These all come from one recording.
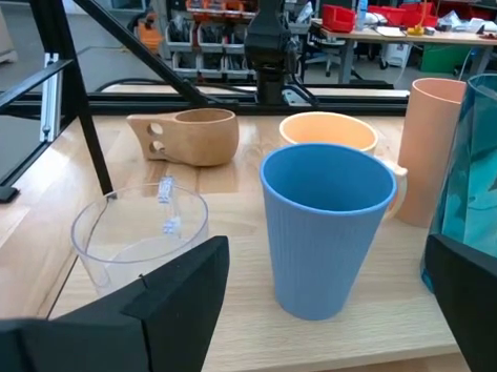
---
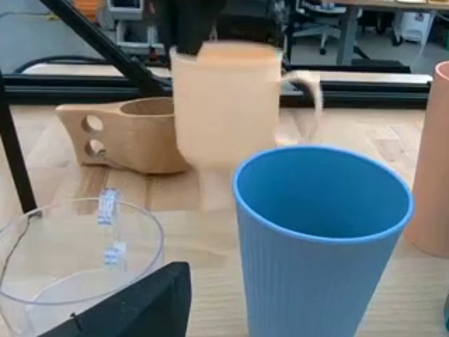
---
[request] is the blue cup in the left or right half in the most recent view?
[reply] right
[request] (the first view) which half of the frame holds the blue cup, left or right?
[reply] right
